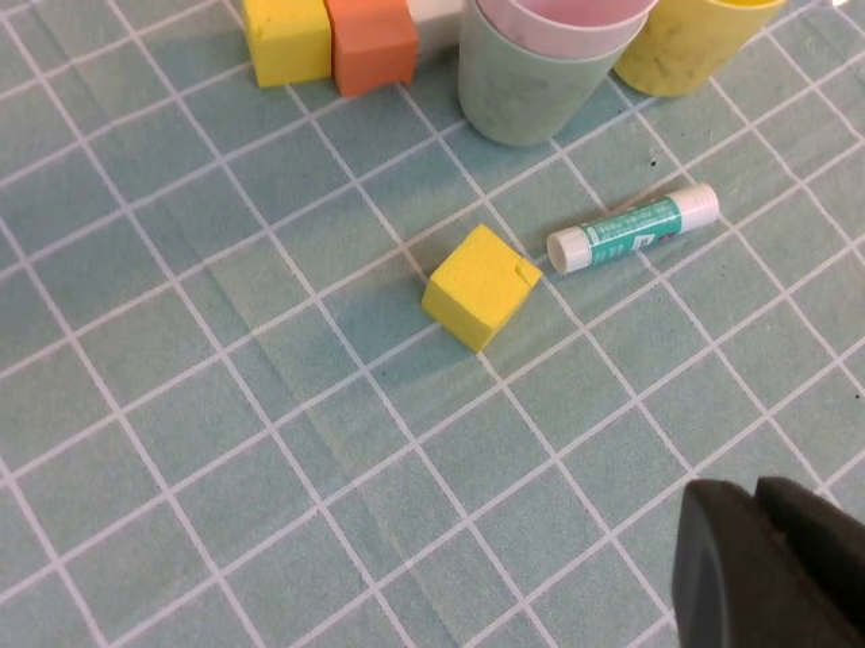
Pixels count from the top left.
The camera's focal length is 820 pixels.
> i wonder if the yellow block at 484,280 is wider than 1 cm
Yes
> Which one is more distant from the lens: the white block at 446,26 or the pink cup at 550,27?
The white block
> Tell me the distance from the camera to the green cup at 521,95. In centimetres, please.
35.9 cm
> Guess how far the yellow block at 484,280 is from the lens. In centimetres, please.
34.7 cm
